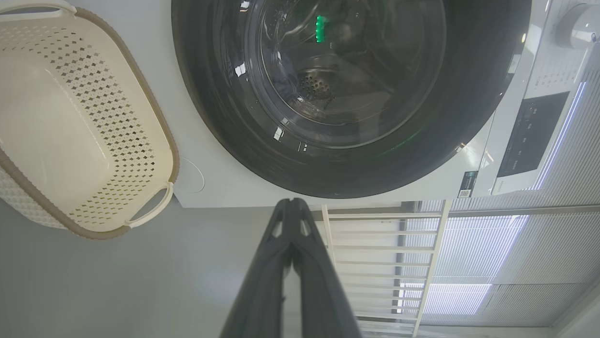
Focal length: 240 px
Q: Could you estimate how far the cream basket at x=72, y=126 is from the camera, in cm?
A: approximately 38.6 centimetres
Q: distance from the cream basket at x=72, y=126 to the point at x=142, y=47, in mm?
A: approximately 186 millimetres
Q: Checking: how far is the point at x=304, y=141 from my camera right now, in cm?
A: approximately 43.4 centimetres
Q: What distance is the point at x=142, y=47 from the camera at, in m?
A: approximately 0.373 metres
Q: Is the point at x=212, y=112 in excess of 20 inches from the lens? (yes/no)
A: no
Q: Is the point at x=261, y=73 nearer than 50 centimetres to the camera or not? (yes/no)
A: yes
